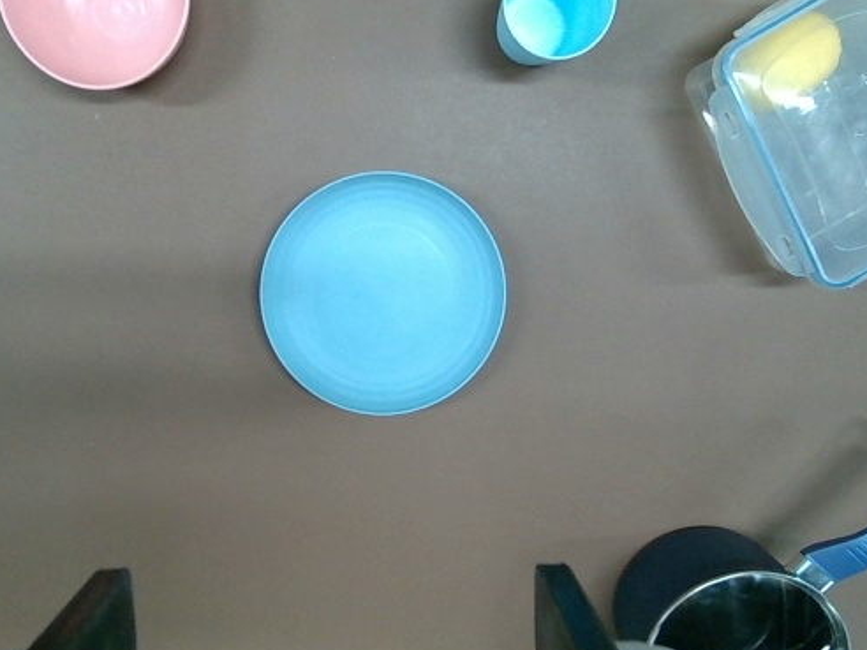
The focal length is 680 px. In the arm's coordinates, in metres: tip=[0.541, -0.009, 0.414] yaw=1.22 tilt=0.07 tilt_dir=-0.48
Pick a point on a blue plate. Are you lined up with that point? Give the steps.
Blue plate: at (383, 284)
Spot straight below the gripper: (367, 307)
Offset right in the image ≈ 0.013 m
Offset up in the image ≈ 0.020 m
Image right, in the arm's axes = (cos(yaw), sin(yaw)) = (cos(1.22), sin(1.22)) = (0.344, 0.939)
Image up, in the arm's axes = (-sin(yaw), cos(yaw)) = (-0.939, 0.344)
Move = offset right · image right + offset up · image up = 0.013 · (0.344, 0.939) + 0.020 · (-0.939, 0.344) = (-0.014, 0.019) m
Goal = tip + move = (0.541, -0.009) + (-0.014, 0.019) = (0.527, 0.010) m
Distance to move = √((-0.014)² + 0.019²) = 0.024 m
Lined up (within 0.02 m)? 0.024 ≥ 0.02, so no
